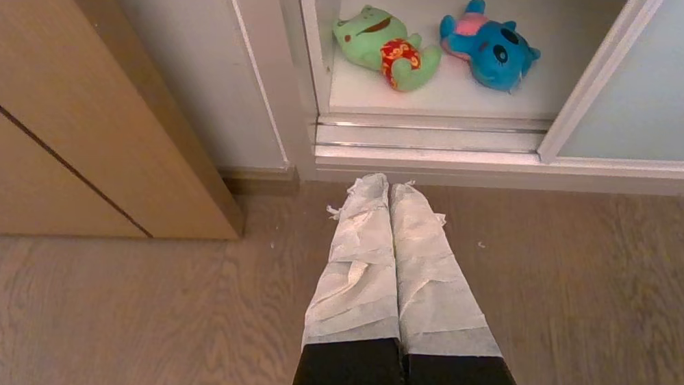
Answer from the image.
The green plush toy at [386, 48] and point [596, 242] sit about 0.483m from each other.
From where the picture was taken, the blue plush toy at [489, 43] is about 0.734m away.
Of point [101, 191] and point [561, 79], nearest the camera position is point [101, 191].
